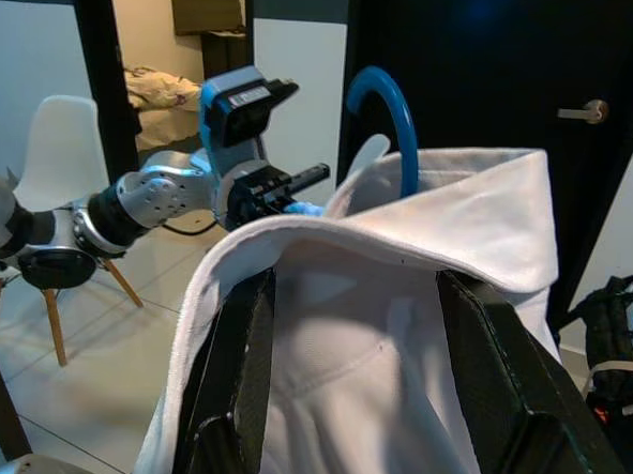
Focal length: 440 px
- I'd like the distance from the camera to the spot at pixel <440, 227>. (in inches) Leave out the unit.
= 4.0
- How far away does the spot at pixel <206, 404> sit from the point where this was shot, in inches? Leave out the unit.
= 2.7
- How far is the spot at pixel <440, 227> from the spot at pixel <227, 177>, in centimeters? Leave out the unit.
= 26.1
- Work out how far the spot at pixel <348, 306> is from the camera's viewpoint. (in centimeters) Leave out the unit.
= 11.1
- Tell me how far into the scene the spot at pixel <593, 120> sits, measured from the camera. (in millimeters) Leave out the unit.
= 991
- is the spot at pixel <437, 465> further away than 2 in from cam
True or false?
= True
